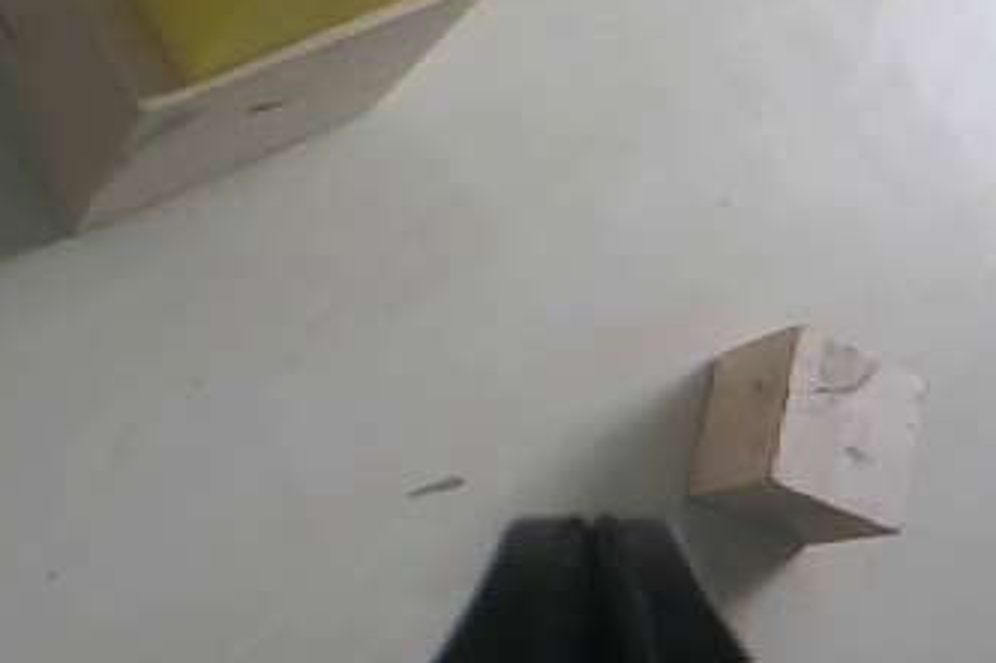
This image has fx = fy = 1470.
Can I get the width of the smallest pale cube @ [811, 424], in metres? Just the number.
0.053
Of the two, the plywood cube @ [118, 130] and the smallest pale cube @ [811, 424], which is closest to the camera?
plywood cube
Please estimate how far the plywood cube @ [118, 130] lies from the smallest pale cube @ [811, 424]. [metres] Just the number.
0.173
